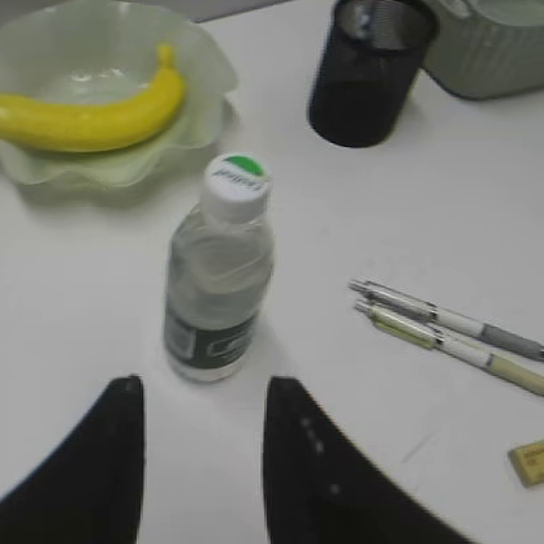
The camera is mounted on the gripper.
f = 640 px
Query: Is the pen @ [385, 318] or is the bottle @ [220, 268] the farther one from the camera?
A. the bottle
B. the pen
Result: B. the pen
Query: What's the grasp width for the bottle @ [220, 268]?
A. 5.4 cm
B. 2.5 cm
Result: A. 5.4 cm
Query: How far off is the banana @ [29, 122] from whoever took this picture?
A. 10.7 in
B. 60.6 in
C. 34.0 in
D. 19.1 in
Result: D. 19.1 in
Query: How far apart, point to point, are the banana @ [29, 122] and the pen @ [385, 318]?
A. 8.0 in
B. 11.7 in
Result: B. 11.7 in
